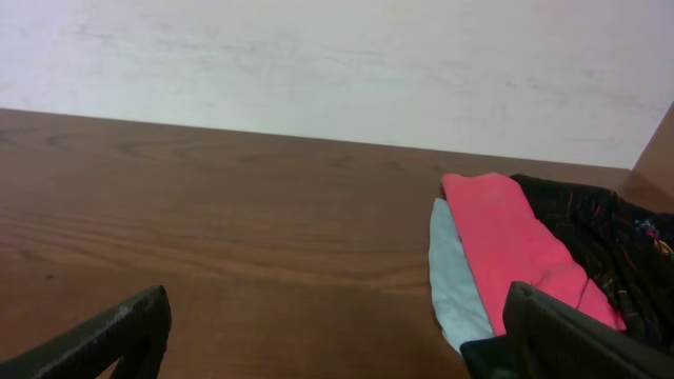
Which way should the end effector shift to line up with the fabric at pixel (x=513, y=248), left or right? right
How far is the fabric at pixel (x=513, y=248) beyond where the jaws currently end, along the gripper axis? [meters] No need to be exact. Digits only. 0.24
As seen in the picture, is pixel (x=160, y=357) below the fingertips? yes
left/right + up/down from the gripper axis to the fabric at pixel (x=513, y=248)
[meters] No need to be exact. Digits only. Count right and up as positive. [0.19, -0.14]
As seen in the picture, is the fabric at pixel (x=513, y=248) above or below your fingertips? above
